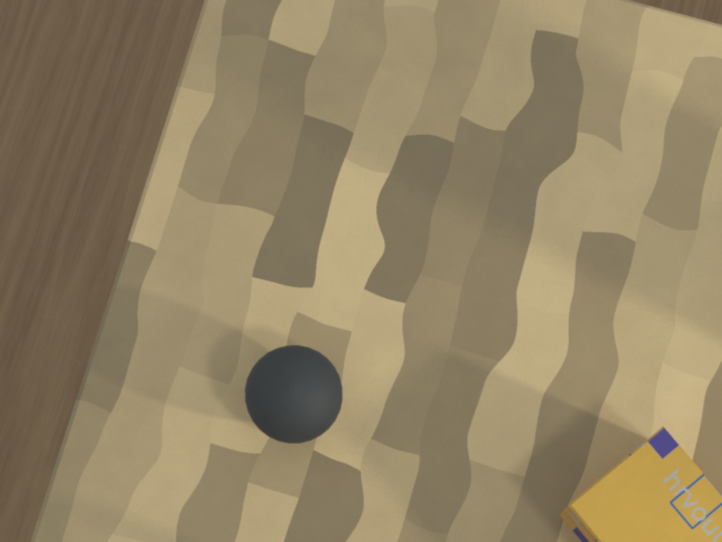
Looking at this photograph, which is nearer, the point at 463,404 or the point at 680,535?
the point at 680,535

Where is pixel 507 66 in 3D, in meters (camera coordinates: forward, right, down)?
(0.856, 0.063, -0.088)

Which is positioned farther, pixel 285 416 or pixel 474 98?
pixel 474 98

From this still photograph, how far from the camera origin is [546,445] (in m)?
0.82

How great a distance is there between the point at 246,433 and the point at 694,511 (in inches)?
7.30

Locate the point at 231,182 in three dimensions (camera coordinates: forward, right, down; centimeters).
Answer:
(84.5, -5.5, -3.8)

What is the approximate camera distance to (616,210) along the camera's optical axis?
0.84 metres

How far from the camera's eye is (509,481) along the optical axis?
0.82 m

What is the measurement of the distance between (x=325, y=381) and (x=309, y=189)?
0.315 ft

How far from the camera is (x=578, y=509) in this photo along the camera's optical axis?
2.543ft

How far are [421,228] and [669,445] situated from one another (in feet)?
0.47

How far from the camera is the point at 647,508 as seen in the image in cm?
77.5

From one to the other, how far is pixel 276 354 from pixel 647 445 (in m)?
0.15

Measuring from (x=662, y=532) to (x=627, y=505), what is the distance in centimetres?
1.7

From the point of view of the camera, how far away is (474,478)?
2.678ft

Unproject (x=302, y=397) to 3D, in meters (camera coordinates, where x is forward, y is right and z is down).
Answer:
(0.785, -0.023, 0.050)

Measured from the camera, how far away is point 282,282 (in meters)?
0.83

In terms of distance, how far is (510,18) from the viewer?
0.86m

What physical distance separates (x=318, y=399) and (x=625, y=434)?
0.13m

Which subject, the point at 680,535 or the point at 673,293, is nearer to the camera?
the point at 680,535

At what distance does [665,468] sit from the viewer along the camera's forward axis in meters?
0.78
